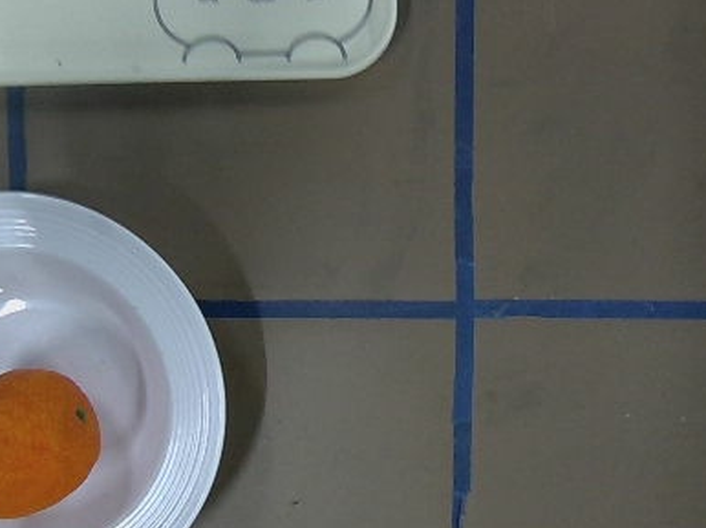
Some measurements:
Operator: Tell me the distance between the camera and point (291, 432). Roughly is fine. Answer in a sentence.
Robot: I'd estimate 48cm.
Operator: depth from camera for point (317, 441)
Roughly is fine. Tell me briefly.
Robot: Estimated at 48cm.
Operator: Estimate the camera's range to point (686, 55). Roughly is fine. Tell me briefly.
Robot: Estimated at 45cm.
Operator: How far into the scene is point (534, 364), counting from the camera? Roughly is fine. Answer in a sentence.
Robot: It's about 47cm away.
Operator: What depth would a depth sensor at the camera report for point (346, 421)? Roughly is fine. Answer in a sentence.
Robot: It's roughly 47cm from the lens.
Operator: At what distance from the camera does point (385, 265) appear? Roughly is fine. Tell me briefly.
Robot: Close to 47cm.
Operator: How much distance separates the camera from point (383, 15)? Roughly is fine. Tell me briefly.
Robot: About 45cm from the camera.
